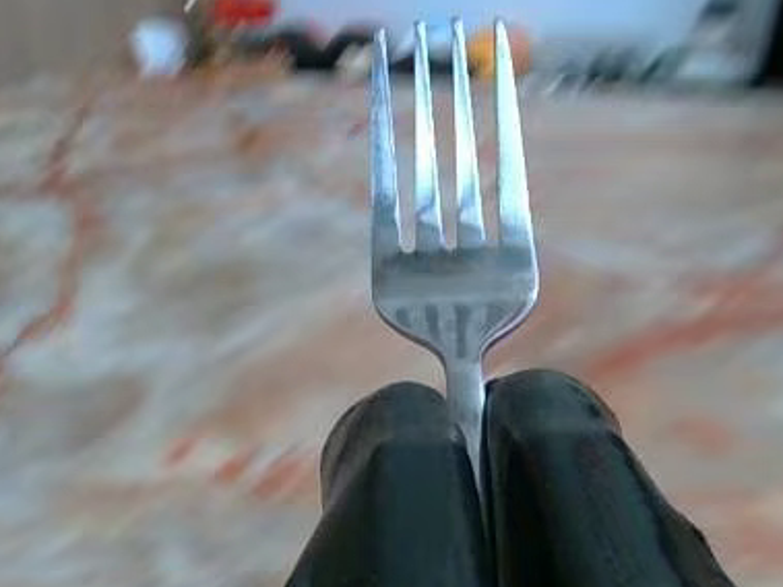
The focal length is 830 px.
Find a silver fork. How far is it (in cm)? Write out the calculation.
Position in the image: (459, 296)
Edge pixels: (372, 253), (533, 251)
Span in the image = √((533 − 372)² + (253 − 251)²) = 161 px
True span ≈ 2.3 cm
Depth = focal length × true span / span in the image = 830 × 2.3 / 161 = 11.9 cm
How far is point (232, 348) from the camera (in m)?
0.378
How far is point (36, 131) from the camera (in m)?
0.699
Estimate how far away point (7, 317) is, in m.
0.408
